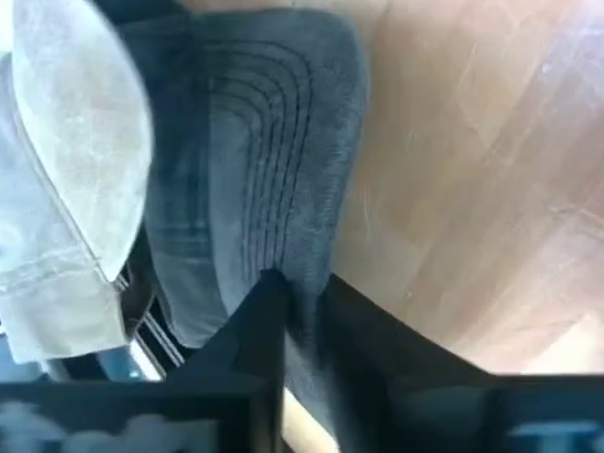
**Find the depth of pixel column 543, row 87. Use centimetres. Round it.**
10

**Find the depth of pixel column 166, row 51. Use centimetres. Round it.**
15

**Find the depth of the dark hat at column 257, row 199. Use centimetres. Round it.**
14

